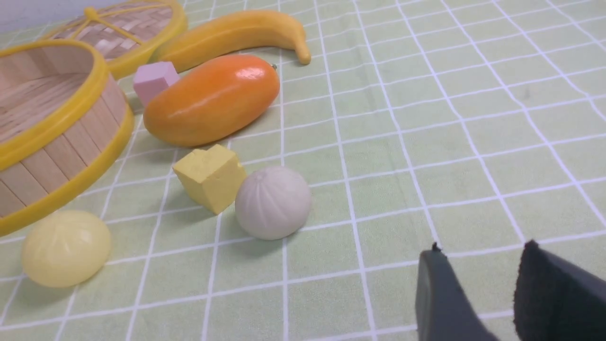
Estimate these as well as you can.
<question>In a Cartesian frame with y pointing up over the image, would subtracting the y of the yellow bun at column 66, row 249 from the y of the off-white bun at column 274, row 193 give a positive or negative number?</question>
<answer>Positive.</answer>
<question>Which word wrongly describes where the off-white bun at column 274, row 193 is relative to the yellow bun at column 66, row 249, right or left?</question>
<answer>Left.</answer>
<question>To widen the gap between the off-white bun at column 274, row 193 and the yellow bun at column 66, row 249 by nudging only the yellow bun at column 66, row 249, which side of the yellow bun at column 66, row 249 do you touch, right or left, in the camera's view?</question>
<answer>Right.</answer>
<question>Turn the image a quarter turn counterclockwise. Which of the off-white bun at column 274, row 193 or the yellow bun at column 66, row 249 would then be further right?</question>
<answer>The yellow bun.</answer>
